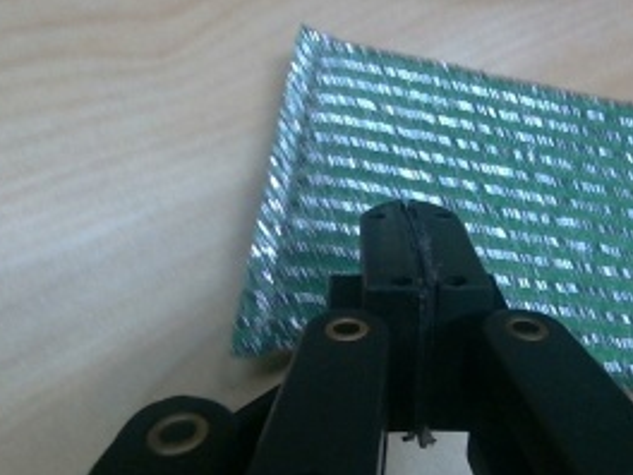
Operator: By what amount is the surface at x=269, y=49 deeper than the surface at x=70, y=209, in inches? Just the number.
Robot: 0.9
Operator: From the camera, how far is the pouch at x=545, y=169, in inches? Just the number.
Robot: 6.1
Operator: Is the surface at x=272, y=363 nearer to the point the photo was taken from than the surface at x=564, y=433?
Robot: No.
